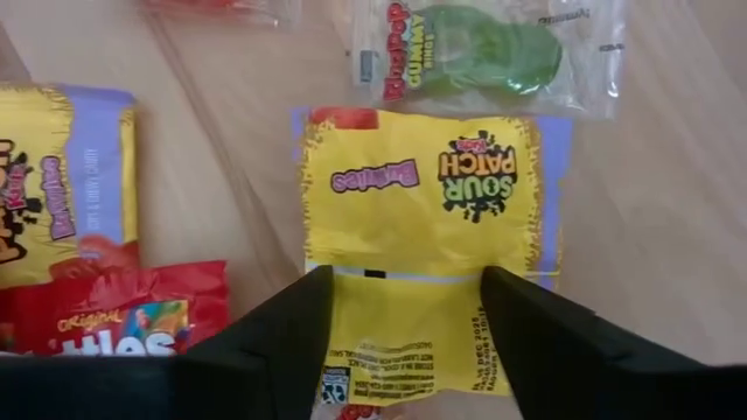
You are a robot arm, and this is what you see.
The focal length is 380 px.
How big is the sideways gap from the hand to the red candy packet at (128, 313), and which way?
Left: 79mm.
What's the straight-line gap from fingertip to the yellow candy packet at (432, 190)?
Roughly 27mm.
